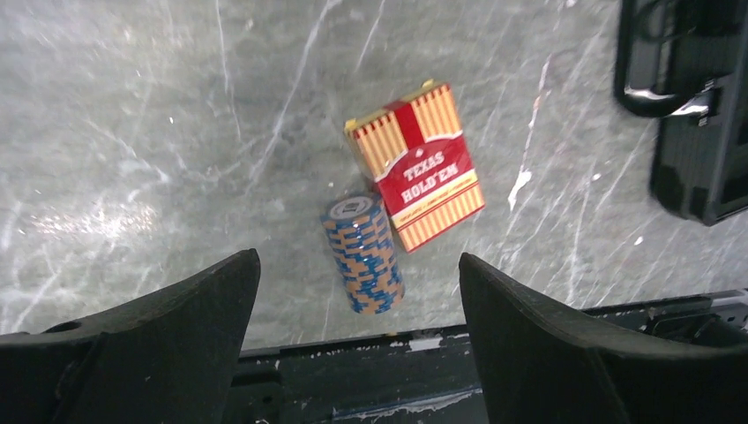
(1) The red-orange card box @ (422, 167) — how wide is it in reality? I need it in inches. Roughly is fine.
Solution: 3 inches
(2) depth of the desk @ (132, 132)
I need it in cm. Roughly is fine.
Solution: 19 centimetres
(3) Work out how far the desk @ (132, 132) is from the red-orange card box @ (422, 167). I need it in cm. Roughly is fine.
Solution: 16 centimetres
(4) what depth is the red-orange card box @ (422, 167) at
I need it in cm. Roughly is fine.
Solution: 24 centimetres
